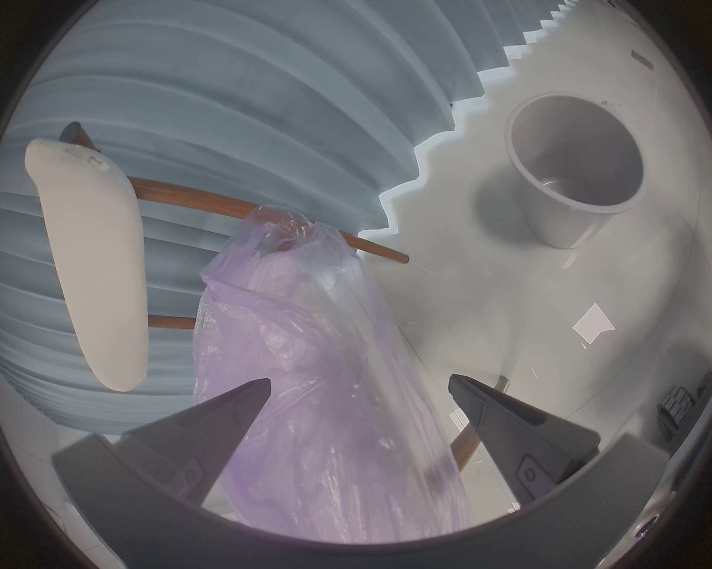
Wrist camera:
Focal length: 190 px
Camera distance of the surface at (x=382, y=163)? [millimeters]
Somewhere near 485 mm.
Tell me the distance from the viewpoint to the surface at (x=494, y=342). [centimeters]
Depth: 37.9 cm.
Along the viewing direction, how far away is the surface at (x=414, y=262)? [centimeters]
Estimated at 55.6 cm.
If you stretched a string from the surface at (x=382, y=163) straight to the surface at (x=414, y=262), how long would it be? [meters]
Somewhere around 0.302 m.
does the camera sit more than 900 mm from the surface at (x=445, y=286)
No
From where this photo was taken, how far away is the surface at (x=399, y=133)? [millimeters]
Somewhere near 479 mm.
